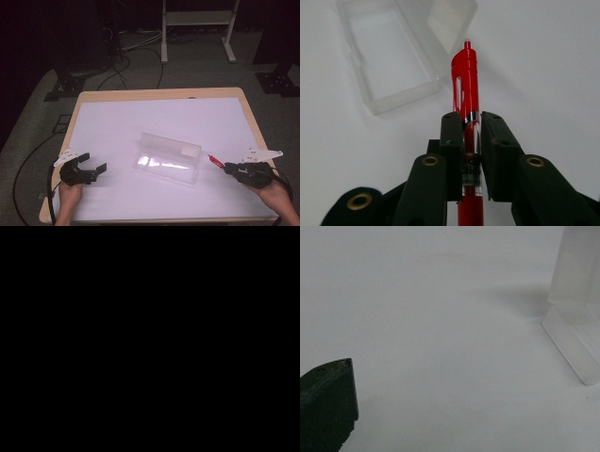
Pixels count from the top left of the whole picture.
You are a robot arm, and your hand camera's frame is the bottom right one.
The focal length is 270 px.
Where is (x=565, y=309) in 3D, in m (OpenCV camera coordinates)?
(0.111, -0.028, 0.251)

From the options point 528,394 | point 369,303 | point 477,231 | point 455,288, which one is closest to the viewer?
point 528,394

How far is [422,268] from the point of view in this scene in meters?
0.274

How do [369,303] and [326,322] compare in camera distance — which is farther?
[369,303]

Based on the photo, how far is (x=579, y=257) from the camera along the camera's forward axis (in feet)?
0.773

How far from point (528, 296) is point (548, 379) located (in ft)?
0.378

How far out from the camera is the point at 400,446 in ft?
0.442

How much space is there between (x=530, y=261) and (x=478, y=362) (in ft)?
0.706

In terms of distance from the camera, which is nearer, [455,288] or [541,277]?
[455,288]

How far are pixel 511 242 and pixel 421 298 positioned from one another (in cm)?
21.2

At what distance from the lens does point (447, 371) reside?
179 mm

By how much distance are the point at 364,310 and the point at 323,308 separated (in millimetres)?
28

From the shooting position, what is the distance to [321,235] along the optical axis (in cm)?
28.3

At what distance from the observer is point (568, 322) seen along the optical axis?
0.247m

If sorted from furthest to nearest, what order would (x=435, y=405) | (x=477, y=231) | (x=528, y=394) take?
(x=477, y=231), (x=528, y=394), (x=435, y=405)

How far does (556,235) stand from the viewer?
461mm

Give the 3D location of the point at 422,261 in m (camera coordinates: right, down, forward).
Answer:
(-0.029, -0.081, 0.286)

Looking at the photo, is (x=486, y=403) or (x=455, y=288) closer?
(x=486, y=403)

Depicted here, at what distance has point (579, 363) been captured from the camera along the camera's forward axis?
20.8 centimetres

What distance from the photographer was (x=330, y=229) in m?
0.297

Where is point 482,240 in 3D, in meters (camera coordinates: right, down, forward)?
(0.045, -0.133, 0.365)

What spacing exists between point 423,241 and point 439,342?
17.2 centimetres

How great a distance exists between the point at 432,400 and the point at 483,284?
157mm
